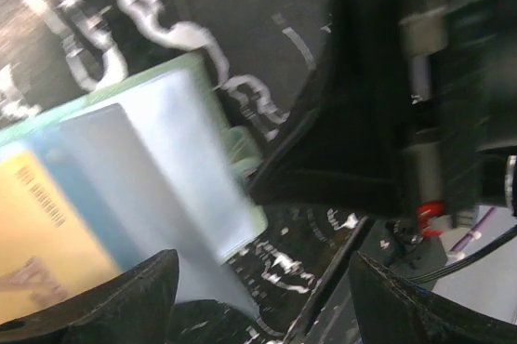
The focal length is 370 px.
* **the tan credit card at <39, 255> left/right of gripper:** left
